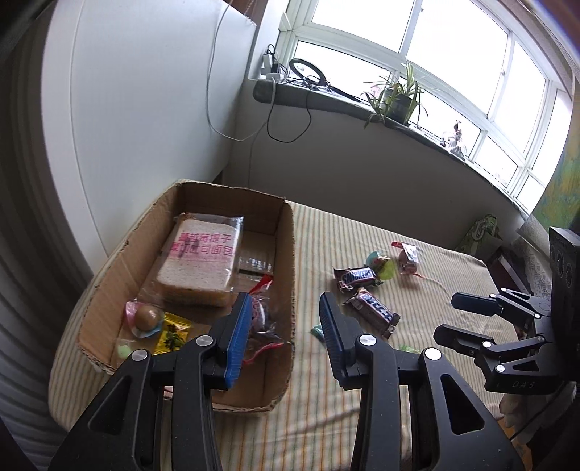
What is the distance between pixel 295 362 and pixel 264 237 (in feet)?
0.597

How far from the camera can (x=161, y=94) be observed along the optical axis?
248 millimetres

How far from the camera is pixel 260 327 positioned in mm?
180

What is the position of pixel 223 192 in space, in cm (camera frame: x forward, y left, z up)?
(30.0, 8.8, 6.7)

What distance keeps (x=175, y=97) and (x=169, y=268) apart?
0.296m

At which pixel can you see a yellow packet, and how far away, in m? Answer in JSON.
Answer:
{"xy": [172, 333], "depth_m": 0.176}

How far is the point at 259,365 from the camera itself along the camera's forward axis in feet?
0.616

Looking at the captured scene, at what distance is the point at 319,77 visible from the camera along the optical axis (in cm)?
102.5

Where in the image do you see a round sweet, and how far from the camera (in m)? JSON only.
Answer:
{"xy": [146, 317], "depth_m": 0.176}

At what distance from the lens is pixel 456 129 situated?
0.715m

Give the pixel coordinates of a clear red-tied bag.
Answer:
(261, 322)

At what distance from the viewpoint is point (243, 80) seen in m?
0.576

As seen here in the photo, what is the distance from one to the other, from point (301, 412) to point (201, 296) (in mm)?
150

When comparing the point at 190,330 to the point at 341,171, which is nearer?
the point at 190,330

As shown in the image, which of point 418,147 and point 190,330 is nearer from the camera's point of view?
point 190,330

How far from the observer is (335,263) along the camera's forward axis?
32.9 cm

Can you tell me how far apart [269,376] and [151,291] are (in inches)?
6.20

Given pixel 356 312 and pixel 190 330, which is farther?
pixel 356 312

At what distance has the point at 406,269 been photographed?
1.100 ft

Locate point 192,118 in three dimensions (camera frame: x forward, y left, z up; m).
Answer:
(0.385, 0.195, 0.254)
